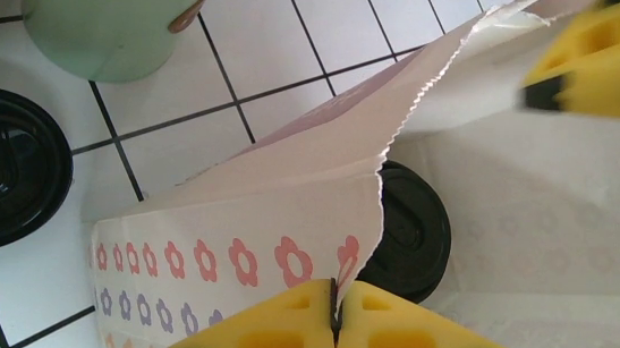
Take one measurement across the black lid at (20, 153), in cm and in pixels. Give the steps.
Physical size ≈ 8.2 cm
Edges: (20, 96), (20, 237)
Size in the image = 237 - 96 = 141 px
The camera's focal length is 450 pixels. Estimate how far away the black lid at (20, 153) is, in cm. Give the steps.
Distance = focal length × physical size / size in the image = 450 × 8.2 / 141 = 26.2 cm
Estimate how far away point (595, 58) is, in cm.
13.6
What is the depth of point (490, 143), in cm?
25.0
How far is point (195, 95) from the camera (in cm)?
35.9
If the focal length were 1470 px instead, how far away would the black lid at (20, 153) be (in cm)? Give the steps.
Distance = focal length × physical size / size in the image = 1470 × 8.2 / 141 = 85.5 cm
